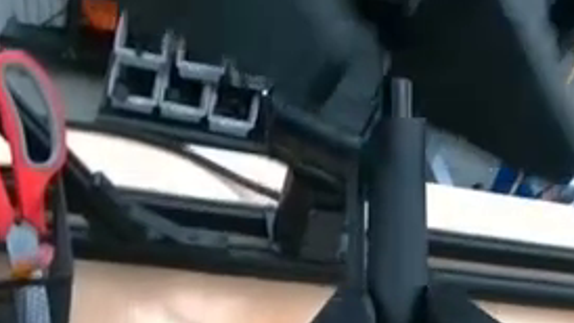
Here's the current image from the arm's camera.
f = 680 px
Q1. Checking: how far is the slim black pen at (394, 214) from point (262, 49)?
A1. Approximately 3.5 cm.

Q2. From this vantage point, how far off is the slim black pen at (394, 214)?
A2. Approximately 10.6 cm.

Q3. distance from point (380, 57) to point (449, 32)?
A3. Approximately 2.4 cm.

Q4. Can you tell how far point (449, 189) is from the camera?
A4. Approximately 69.4 cm.

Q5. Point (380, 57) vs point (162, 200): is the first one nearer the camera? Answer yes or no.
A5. Yes.

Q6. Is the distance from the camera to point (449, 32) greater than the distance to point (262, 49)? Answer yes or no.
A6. Yes.

